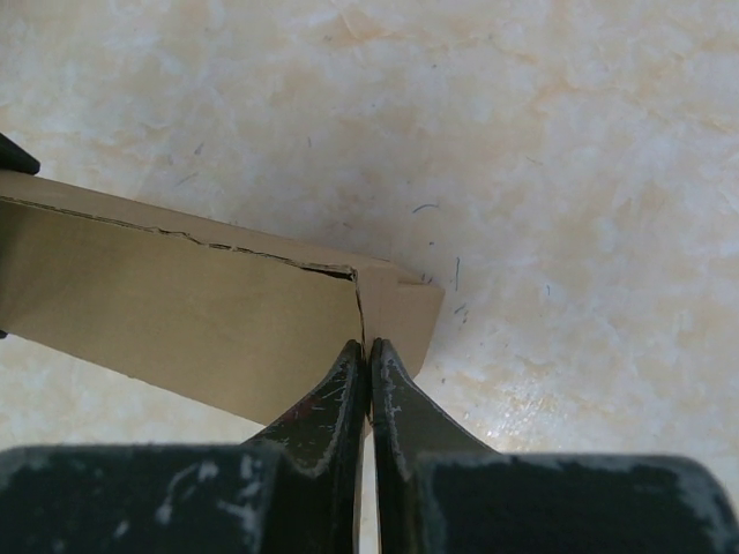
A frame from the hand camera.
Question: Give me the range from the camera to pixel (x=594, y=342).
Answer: 13.8 in

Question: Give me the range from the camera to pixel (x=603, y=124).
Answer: 14.1 in

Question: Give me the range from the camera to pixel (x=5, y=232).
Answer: 8.1 in

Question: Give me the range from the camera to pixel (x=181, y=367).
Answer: 7.7 in

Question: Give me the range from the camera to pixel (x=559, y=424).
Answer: 13.8 in

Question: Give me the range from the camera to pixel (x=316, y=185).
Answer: 15.2 in

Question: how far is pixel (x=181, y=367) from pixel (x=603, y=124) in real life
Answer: 12.9 in

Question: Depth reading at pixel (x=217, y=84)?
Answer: 15.9 in

